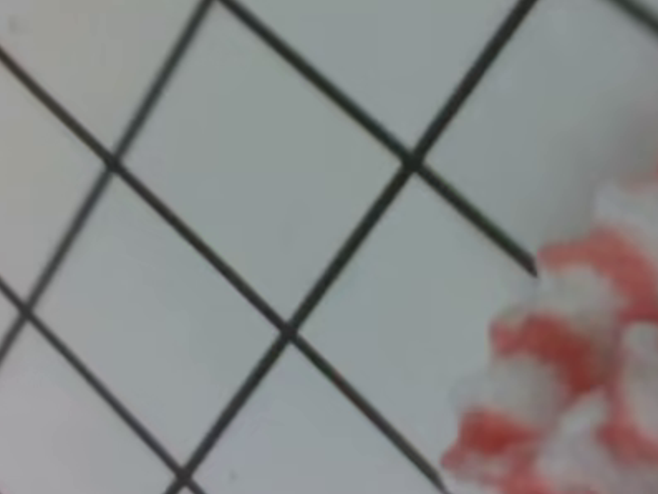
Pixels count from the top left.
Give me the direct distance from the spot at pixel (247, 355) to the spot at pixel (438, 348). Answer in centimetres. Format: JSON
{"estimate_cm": 3.5}
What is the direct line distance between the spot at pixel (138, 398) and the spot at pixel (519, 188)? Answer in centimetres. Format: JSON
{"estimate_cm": 8.2}
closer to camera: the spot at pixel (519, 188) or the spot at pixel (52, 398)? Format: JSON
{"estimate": "spot at pixel (519, 188)"}
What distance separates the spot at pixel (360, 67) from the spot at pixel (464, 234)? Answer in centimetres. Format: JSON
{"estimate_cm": 2.9}
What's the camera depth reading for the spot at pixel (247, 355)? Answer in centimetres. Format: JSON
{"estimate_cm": 16.9}
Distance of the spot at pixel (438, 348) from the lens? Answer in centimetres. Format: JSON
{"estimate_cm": 15.2}
